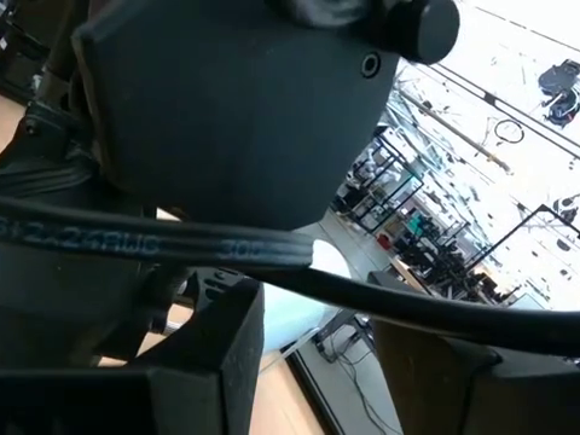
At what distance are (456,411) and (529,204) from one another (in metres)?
4.455

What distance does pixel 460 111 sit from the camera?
4.380 m

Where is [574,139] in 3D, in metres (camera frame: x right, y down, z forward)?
(2.610, -0.716, 3.643)

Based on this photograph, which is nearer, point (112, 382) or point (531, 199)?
point (112, 382)

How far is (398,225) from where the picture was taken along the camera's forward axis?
4605 mm

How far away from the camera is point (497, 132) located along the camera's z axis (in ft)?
13.413

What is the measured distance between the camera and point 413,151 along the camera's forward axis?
4.638 metres

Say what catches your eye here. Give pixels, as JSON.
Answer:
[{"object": "black cable", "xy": [133, 243]}]

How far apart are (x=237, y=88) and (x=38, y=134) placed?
0.291ft

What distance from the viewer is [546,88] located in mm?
3758

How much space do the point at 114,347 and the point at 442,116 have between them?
4.890 meters

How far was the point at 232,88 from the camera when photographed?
7.1 cm

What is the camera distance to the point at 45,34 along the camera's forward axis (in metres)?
0.482

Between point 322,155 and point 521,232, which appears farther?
point 521,232

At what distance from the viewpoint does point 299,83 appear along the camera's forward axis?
0.255 feet

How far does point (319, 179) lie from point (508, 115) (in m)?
4.604

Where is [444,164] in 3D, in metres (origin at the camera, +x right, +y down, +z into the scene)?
(1.719, -0.588, 4.425)

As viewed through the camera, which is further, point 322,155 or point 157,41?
point 322,155
